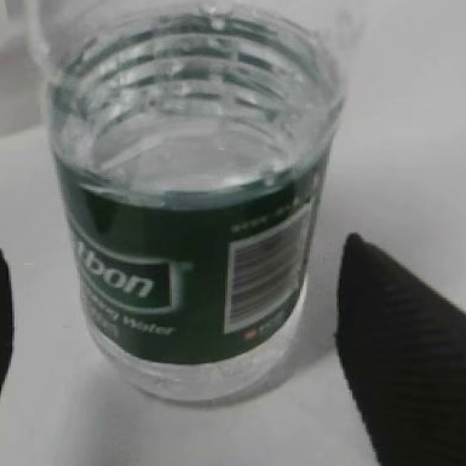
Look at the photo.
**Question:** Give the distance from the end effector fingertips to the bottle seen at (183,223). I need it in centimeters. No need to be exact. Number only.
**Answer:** 2

